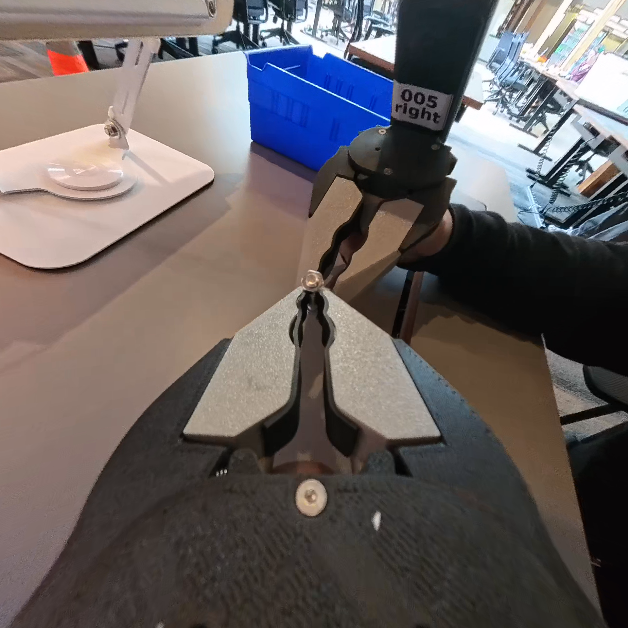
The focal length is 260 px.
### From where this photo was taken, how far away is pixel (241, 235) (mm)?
Approx. 290 millimeters

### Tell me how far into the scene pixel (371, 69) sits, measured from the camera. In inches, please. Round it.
Approx. 58 inches

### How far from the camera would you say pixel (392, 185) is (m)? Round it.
Approx. 0.18 meters

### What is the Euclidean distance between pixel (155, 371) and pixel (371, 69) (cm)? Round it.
Approx. 194 centimeters

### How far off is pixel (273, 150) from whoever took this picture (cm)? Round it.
Approx. 42 centimeters

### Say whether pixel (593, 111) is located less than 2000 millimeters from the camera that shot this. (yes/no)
No

